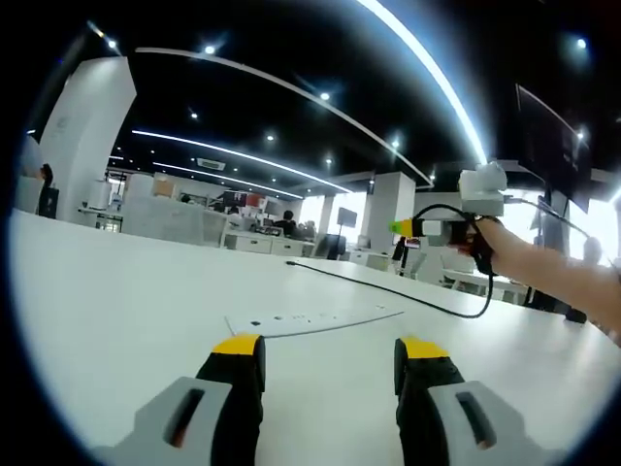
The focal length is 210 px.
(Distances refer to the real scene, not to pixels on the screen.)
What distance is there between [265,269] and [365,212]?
584.6 centimetres

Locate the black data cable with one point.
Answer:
[388, 288]

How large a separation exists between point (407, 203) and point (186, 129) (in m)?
5.330

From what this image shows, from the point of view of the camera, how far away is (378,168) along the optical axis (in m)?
4.657

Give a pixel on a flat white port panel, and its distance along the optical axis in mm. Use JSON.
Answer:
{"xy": [310, 318], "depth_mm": 258}

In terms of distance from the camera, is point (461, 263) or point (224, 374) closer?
point (224, 374)

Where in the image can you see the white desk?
(116, 291)

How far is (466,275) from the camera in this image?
160.4 centimetres

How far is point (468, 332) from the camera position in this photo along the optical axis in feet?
0.811

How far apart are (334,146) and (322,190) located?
2.451m

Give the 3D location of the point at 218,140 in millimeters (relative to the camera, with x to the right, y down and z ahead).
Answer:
(-2541, -2350, 3985)

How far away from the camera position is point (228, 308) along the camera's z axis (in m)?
0.232

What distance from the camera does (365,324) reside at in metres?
0.268

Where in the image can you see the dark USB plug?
(398, 250)

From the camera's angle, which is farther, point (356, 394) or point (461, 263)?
point (461, 263)

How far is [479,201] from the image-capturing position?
0.714ft

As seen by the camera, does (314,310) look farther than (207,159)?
No

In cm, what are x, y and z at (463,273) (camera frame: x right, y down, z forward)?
(139.1, 34.4, 171.8)

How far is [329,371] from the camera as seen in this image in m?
0.148

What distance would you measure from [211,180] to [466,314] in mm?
6770

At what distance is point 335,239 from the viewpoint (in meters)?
2.446
